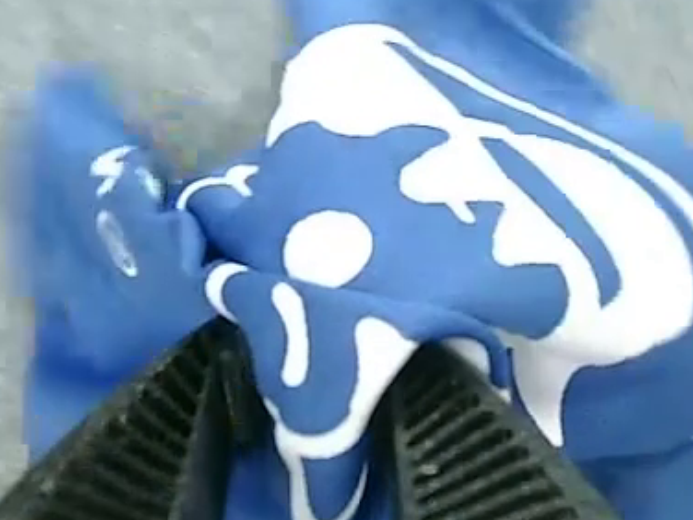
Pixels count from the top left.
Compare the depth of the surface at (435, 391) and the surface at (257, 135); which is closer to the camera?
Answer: The surface at (435, 391).
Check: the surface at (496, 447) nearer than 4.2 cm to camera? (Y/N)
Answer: N.
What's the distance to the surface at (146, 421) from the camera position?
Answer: Approx. 10.6 cm.
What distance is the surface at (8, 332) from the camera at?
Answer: Approx. 25.5 cm.
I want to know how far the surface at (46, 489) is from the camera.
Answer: Approx. 9.1 cm.
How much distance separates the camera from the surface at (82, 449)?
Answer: Approx. 9.8 cm.
